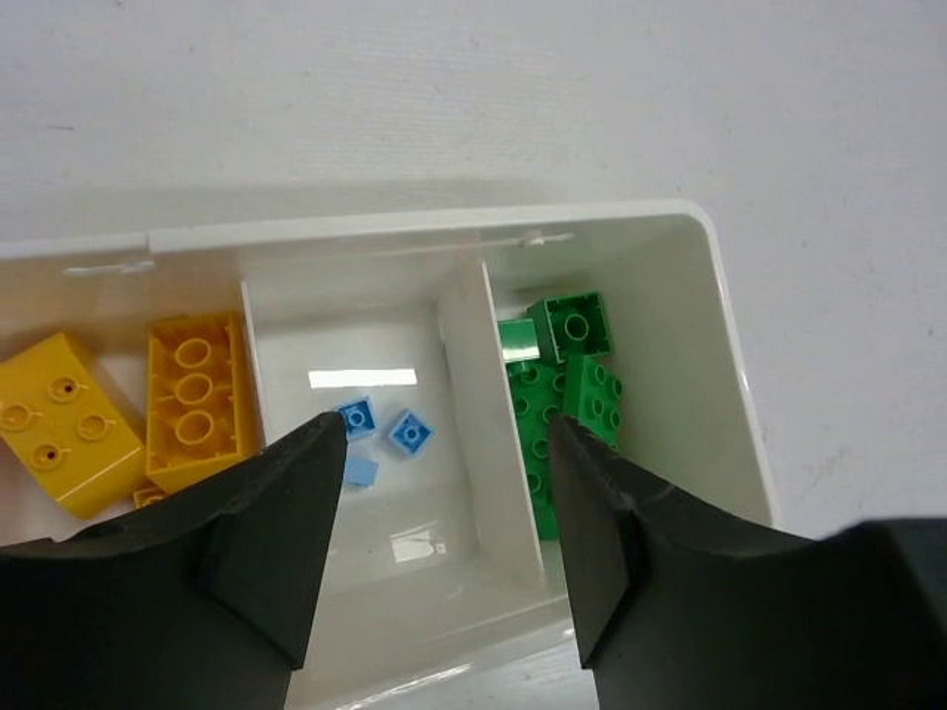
If the green brick at <594, 391> were exchanged with the light-blue lego at <360, 472>, would the green brick at <594, 391> have to travel leftward in the camera's view?
=> yes
Which is horizontally closer to the right edge of the image, the green brick at <594, 391> or the light-blue lego at <360, 472>?
=> the green brick
